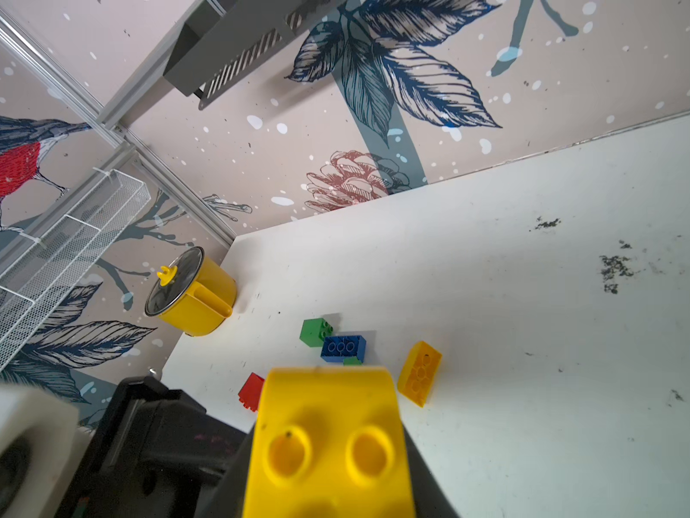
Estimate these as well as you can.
Distance of point x=621, y=468 from the lens? Measure in inches. Leave out the unit. -> 10.0
How far back from the lens is the desk @ x=498, y=313? Measure in inches. Leave out the unit. -> 14.6
Report the depth value at point x=219, y=462. Measure in inches. Leave out the unit. -> 4.5
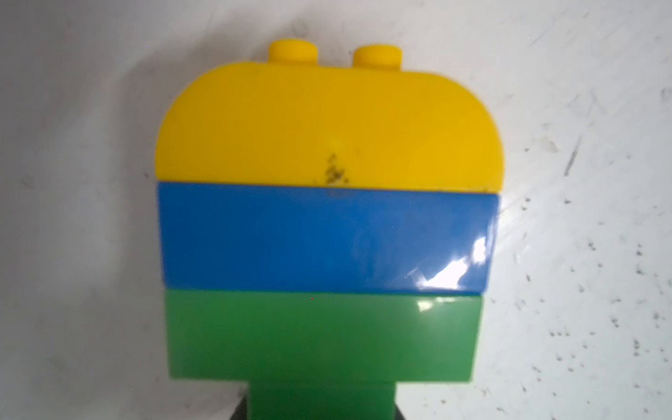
Distance of point x=107, y=289 from the lens? Measure in inches. Leave out the unit. -> 3.4
How far back from the lens is point x=71, y=20? Measure in inches. Leave out the unit. -> 2.9
Report the depth value at point x=537, y=170. Measure in inches. Leave out the unit. -> 3.9
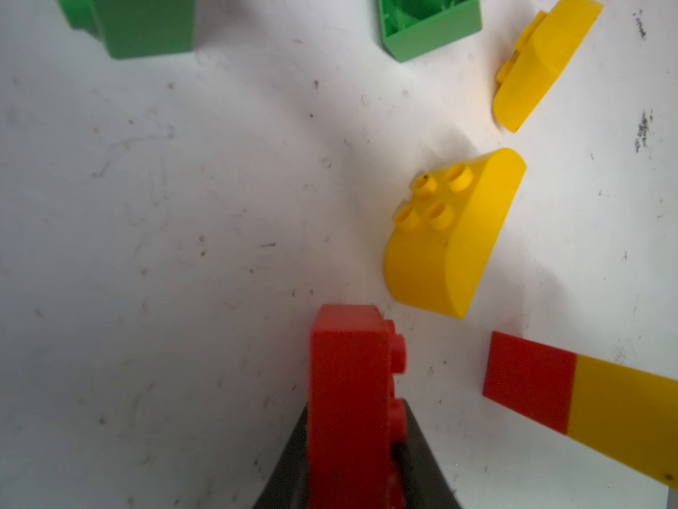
Distance of the yellow half-round brick @ x=448, y=238 from the lens? Measure in inches. Leave out the unit. -> 3.4
How far back from the lens is the red lego brick @ x=351, y=375? Measure in inches. Leave out the unit. -> 2.7
Report the depth value at point x=343, y=265. Measure in inches. Leave out the unit. -> 4.1
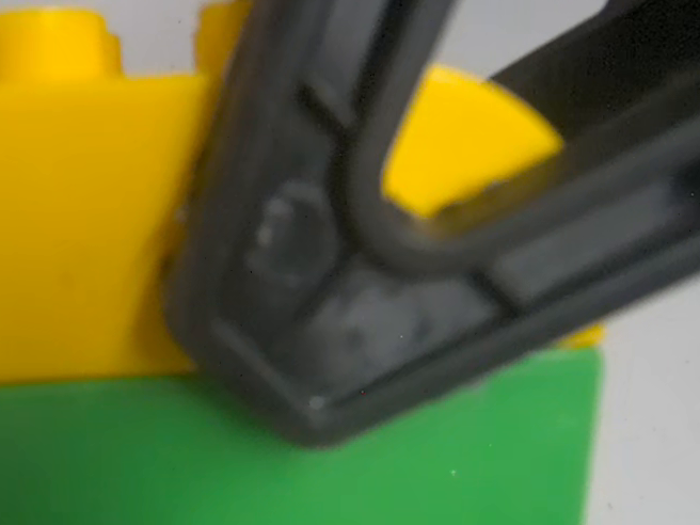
Distance of point x=69, y=19 from the lens? Measure in inches. Leave out the unit. -> 1.9
How far back from the lens is point x=57, y=358? Measure in inches. Leave out the unit. -> 1.8
Report the depth value at point x=33, y=266. Measure in inches. Leave out the unit. -> 1.8
